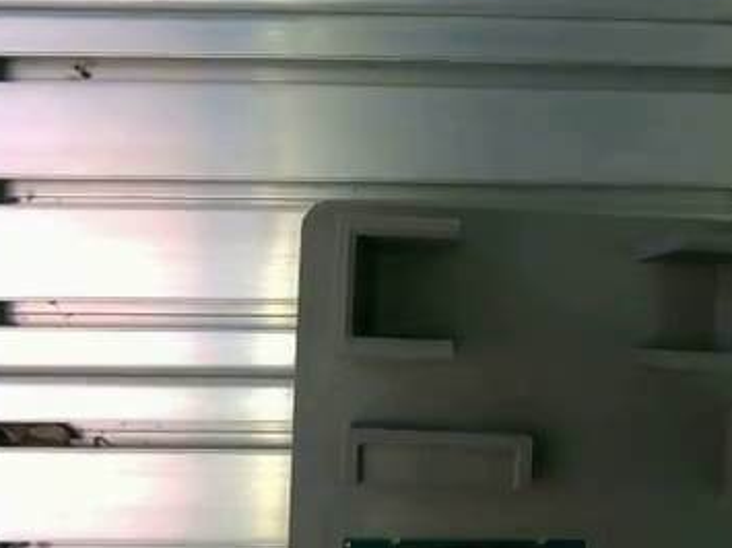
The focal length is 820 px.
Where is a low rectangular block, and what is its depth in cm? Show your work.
Pixel: (442, 460)
Endpoints: (351, 455), (530, 464)
Size in pixels = √((530 − 351)² + (464 − 455)²) = 179 px
True size ≈ 5.5 cm
Distance from the camera = focal length × true size ÷ size in pixels = 820 × 5.5 ÷ 179 = 25.2 cm
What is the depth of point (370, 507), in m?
0.258
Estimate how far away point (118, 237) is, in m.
0.264
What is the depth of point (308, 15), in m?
0.264
